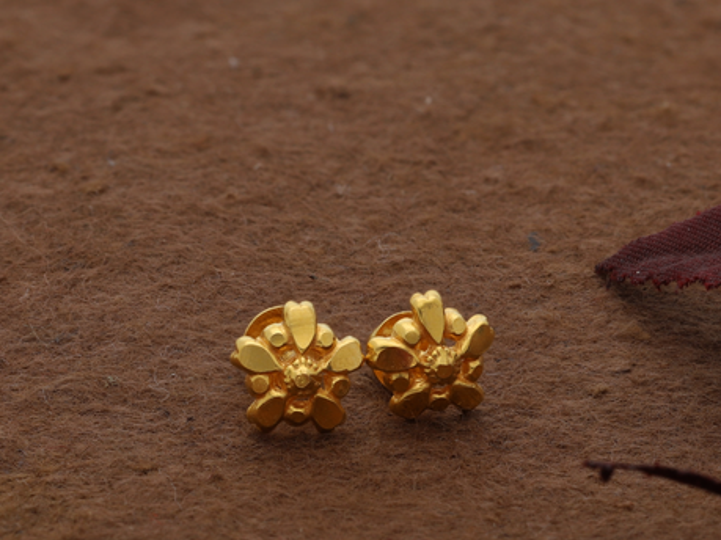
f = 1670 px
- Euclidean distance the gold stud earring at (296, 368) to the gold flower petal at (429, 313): 11 mm
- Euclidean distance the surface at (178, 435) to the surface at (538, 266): 36 mm
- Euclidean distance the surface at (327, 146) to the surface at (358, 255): 18 mm
